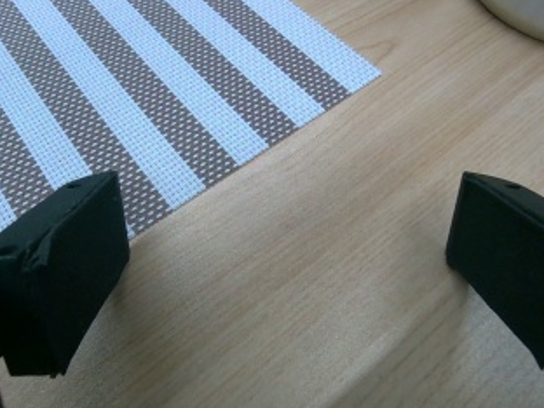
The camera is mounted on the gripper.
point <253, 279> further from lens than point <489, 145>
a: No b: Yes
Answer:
a
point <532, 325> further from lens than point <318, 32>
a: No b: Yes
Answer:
a
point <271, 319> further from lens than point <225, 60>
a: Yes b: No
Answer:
b
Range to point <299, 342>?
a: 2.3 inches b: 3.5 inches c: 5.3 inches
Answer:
b
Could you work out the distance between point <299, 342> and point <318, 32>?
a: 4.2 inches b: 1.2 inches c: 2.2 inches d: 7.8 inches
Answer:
a
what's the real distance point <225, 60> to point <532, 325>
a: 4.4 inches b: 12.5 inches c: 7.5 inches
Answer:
a
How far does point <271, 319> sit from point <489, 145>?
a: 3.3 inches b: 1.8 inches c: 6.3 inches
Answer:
a
